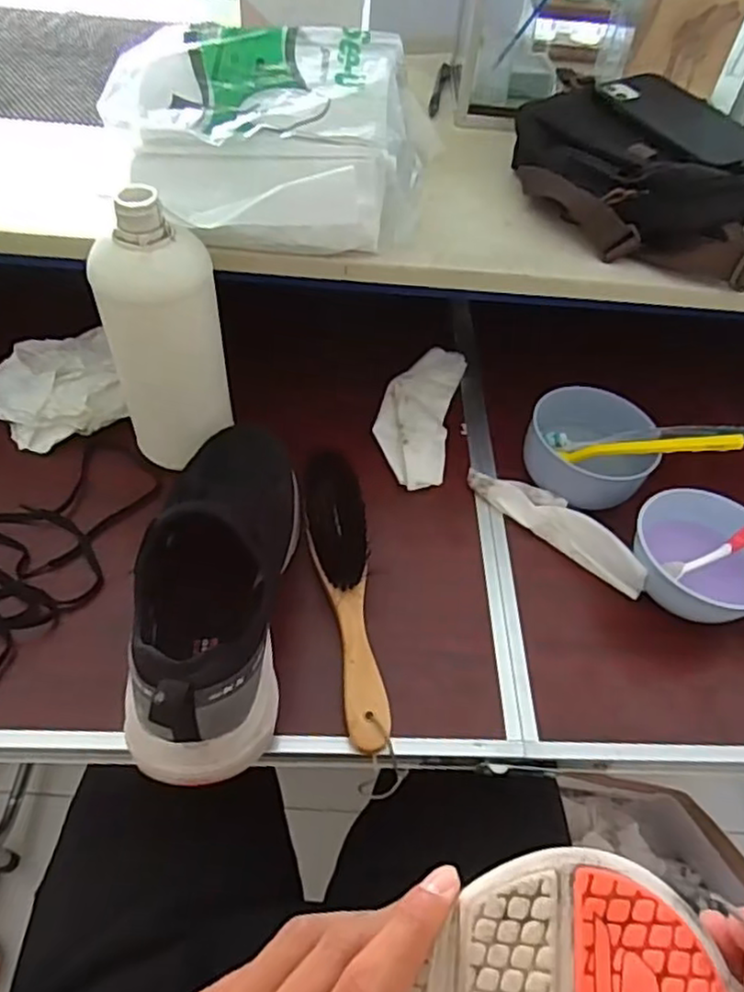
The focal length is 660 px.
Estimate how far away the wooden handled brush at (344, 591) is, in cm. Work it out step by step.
Opposite edges: (325, 448), (365, 755)
Actual size parallel to the image plane ≈ 23.1 cm
Apparent size = √((365 - 325)² + (755 - 448)²) = 310 px
Depth = focal length × actual size / apparent size = 660 × 23.1 / 310 = 49.2 cm
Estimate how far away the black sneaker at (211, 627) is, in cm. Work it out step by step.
Opposite edges: (231, 425), (188, 785)
Actual size parallel to the image plane ≈ 24.3 cm
Apparent size = √((231 - 188)² + (785 - 425)²) = 363 px
Depth = focal length × actual size / apparent size = 660 × 24.3 / 363 = 44.2 cm
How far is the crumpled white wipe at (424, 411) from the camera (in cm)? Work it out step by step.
Opposite edges: (437, 347), (408, 491)
Actual size parallel to the image plane ≈ 14.0 cm
Apparent size = √((437 - 408)² + (491 - 347)²) = 147 px
Depth = focal length × actual size / apparent size = 660 × 14.0 / 147 = 62.9 cm
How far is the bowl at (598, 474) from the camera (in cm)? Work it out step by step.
Opposite edges: (523, 456), (661, 456)
Actual size parallel to the image plane ≈ 12.0 cm
Apparent size = 661 - 523 = 138 px
Depth = focal length × actual size / apparent size = 660 × 12.0 / 138 = 57.4 cm
